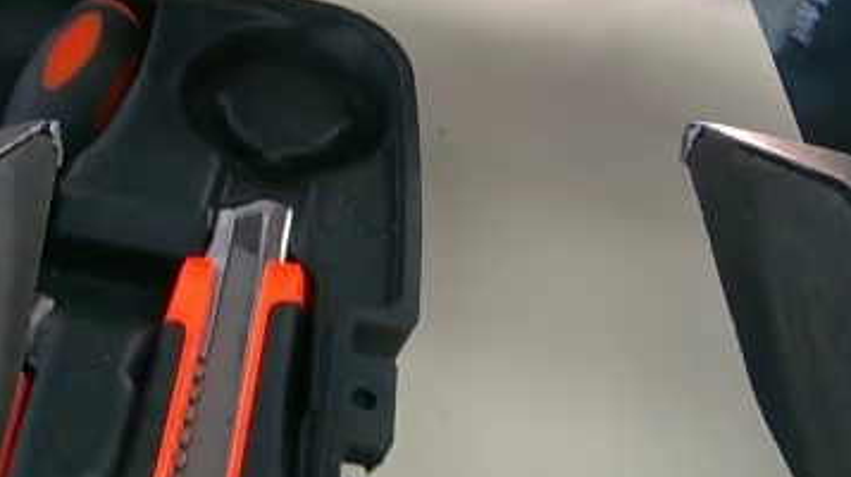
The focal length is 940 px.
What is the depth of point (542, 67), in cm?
28.8
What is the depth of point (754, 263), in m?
0.09
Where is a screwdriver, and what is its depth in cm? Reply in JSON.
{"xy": [75, 79], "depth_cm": 24.5}
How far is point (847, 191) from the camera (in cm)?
7.7
